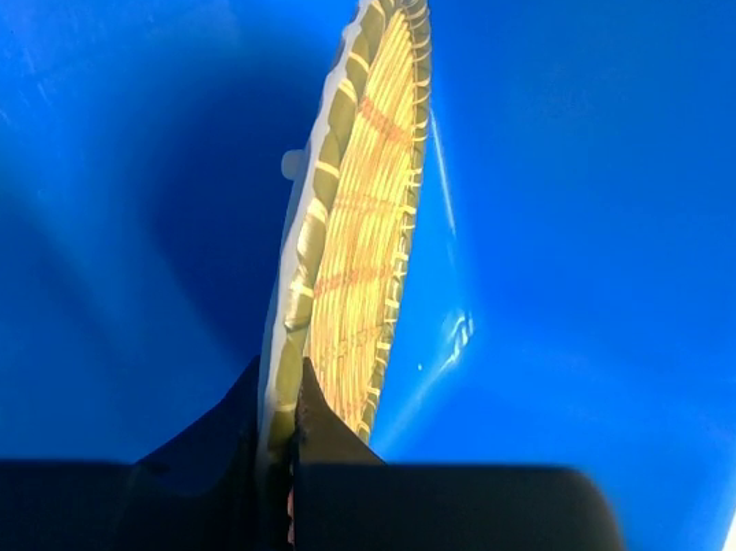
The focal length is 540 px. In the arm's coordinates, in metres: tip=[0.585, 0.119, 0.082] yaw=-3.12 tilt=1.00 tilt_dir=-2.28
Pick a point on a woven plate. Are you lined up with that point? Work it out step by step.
Woven plate: pixel (350, 224)
Where the gripper would land, going straight down: (169, 329)
Offset right in the image ~ 0.032 m
Offset up in the image ~ 0.037 m
Image right, in the arm's axes = (cos(yaw), sin(yaw)) = (cos(-3.12), sin(-3.12)) = (-1.000, -0.022)
Image up, in the arm's axes = (-sin(yaw), cos(yaw)) = (0.022, -1.000)
Move = offset right * image right + offset up * image up = 0.032 * (-1.000, -0.022) + 0.037 * (0.022, -1.000) = (-0.031, -0.038) m
Goal = tip + move = (0.585, 0.119) + (-0.031, -0.038) = (0.554, 0.081) m
Length of the move = sqrt((-0.031)**2 + (-0.038)**2) = 0.049 m
Lined up (within 0.02 m)? 0.049 >= 0.02, so no
